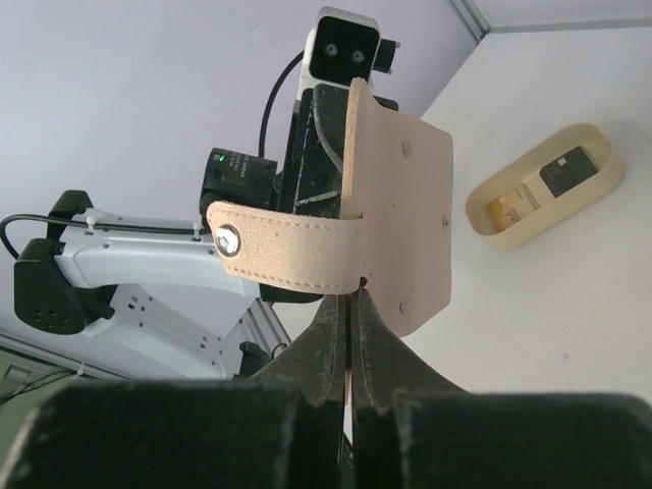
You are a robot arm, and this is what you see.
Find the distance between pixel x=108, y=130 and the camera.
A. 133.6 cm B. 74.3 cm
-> B. 74.3 cm
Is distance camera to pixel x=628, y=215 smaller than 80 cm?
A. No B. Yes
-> B. Yes
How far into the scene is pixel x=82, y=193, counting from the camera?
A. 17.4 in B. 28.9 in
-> A. 17.4 in
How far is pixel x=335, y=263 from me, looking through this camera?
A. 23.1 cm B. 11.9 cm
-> B. 11.9 cm
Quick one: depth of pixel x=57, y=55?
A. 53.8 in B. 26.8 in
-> B. 26.8 in
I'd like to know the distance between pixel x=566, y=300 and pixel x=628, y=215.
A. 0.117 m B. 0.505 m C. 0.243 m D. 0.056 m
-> A. 0.117 m
